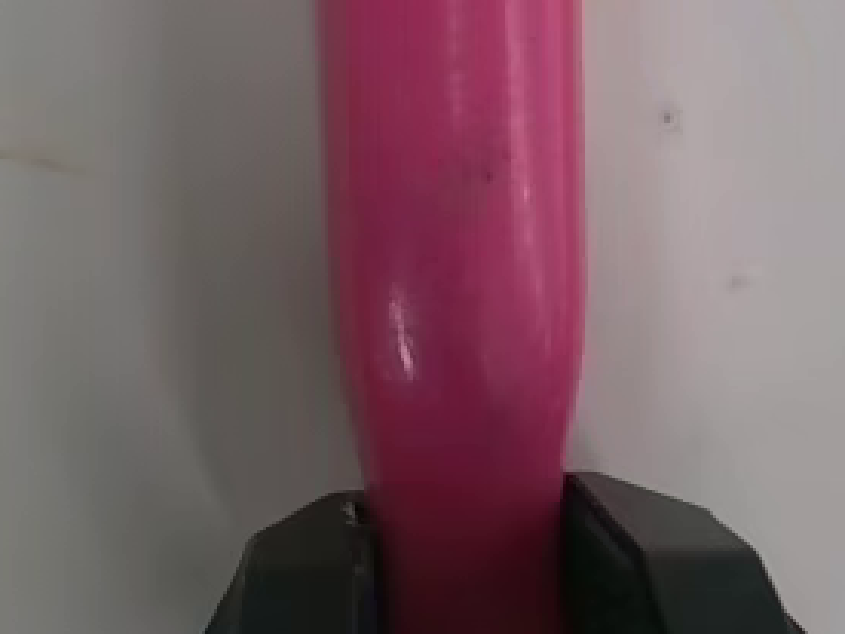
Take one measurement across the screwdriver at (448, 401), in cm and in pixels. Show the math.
Actual span ≈ 1.6 cm
Edges: (352, 405), (569, 398)
Apparent span = √((569 − 352)² + (405 − 398)²) = 217 px
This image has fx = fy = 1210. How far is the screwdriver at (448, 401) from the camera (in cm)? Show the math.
Distance = focal length × actual span ÷ apparent span = 1210 × 1.6 ÷ 217 = 8.9 cm
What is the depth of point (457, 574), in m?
0.090
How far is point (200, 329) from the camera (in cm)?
10.3
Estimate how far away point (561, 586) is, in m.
0.091
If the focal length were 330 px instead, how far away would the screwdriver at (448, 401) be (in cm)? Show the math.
Distance = focal length × actual span ÷ apparent span = 330 × 1.6 ÷ 217 = 2.4 cm
